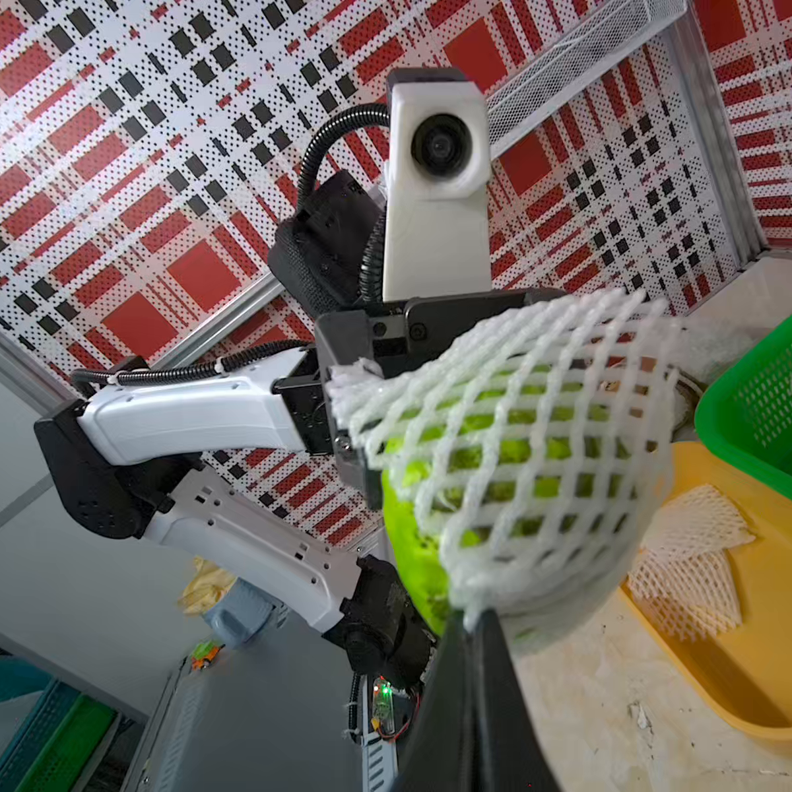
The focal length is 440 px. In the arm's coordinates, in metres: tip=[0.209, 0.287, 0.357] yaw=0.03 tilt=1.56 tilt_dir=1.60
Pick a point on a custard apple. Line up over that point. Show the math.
Custard apple: pixel (416, 549)
Where the gripper would land: below the image
Gap right in the image ~ -0.001 m
Gap up in the image ~ 0.008 m
Image right, in the arm's axes = (cos(yaw), sin(yaw)) = (cos(0.03), sin(0.03)) = (1.000, 0.030)
Image up, in the arm's axes = (-sin(yaw), cos(yaw)) = (-0.030, 1.000)
Move = gap right * image right + gap up * image up = -0.001 * (1.000, 0.030) + 0.008 * (-0.030, 1.000) = (-0.001, 0.008) m
Goal = tip + move = (0.209, 0.287) + (-0.001, 0.008) = (0.208, 0.295) m
Length of the move = sqrt((-0.001)**2 + 0.008**2) = 0.008 m
Lined up to begin with (within 0.02 m)? 0.008 < 0.02, so yes
